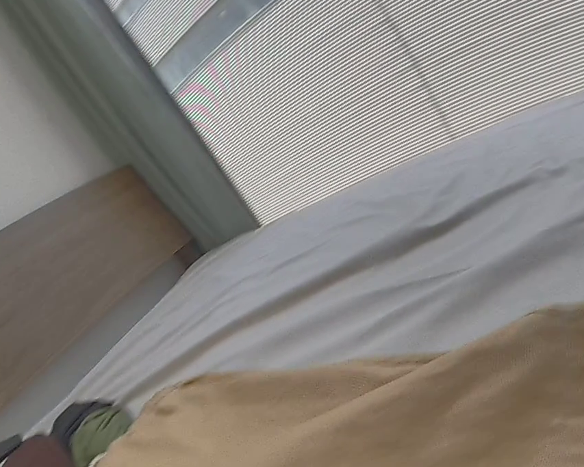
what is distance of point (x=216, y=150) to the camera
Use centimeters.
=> 134.9 cm
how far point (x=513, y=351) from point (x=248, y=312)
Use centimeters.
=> 39.7 cm
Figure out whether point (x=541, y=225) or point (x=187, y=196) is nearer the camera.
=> Point (x=541, y=225)
